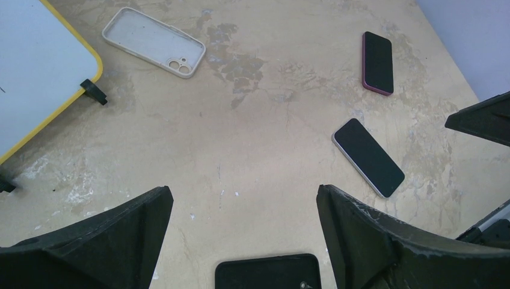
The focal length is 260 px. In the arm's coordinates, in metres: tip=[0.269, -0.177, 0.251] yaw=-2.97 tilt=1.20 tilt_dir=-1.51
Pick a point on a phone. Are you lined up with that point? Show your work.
Phone: pixel (379, 171)
Going straight down, the gripper lands at: (209, 221)
Gap right in the picture ≈ 0.292 m
Gap up in the picture ≈ 0.088 m
Picture right, in the arm's axes = (cos(yaw), sin(yaw)) = (cos(-2.97), sin(-2.97)) = (-0.985, -0.171)
Picture up, in the arm's axes = (-sin(yaw), cos(yaw)) = (0.171, -0.985)
Move = gap right × picture right + gap up × picture up = 0.292 × (-0.985, -0.171) + 0.088 × (0.171, -0.985) = (-0.273, -0.137) m
Target = tip + move = (0.269, -0.177) + (-0.273, -0.137) = (-0.004, -0.314) m
Length of the move = √((-0.273)² + (-0.137)²) = 0.305 m
Lined up (within 0.02 m)? 0.305 ≥ 0.02, so no
